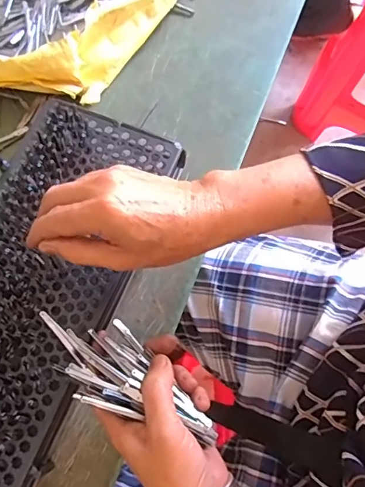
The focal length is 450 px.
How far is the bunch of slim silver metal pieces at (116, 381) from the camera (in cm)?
33.7
